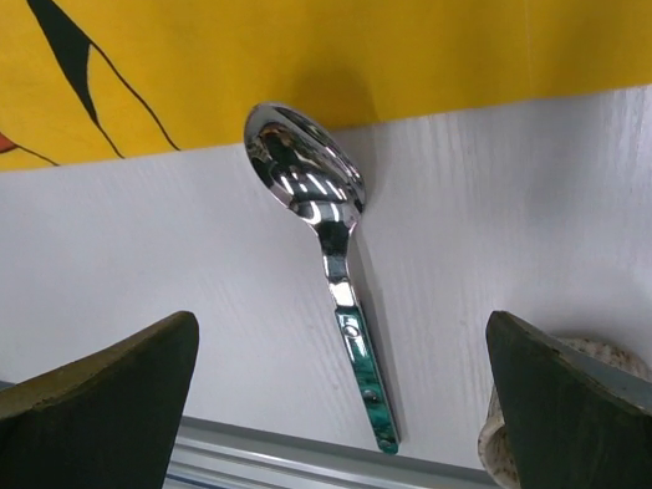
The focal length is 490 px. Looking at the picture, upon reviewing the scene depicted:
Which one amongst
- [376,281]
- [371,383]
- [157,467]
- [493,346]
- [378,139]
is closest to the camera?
[157,467]

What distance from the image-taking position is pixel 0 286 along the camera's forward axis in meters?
0.341

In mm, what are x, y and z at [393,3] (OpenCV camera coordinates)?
(20, -71, 143)

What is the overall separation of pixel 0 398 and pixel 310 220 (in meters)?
0.120

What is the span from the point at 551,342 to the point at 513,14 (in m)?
0.090

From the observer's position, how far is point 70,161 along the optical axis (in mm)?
237

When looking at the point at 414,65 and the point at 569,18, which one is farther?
the point at 414,65

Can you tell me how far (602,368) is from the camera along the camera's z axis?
9.3 cm

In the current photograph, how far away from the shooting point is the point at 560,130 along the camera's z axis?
14.7 centimetres

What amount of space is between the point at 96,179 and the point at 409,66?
0.164m

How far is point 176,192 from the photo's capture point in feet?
0.738

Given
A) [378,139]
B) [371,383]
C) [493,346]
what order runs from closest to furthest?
1. [493,346]
2. [378,139]
3. [371,383]

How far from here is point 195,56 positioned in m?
0.179

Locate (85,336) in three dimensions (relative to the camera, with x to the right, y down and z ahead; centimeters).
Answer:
(-16.5, 6.3, 34.1)

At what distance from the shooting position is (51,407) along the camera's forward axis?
3.09 inches

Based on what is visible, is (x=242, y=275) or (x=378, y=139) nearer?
(x=378, y=139)

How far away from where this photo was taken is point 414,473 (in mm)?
298

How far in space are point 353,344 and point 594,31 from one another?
6.14 inches

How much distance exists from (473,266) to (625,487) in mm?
122

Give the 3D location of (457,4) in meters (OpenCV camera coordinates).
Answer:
(0.037, -0.068, 0.137)

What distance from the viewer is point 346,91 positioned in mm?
165

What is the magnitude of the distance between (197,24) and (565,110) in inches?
4.92

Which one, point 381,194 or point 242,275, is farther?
point 242,275
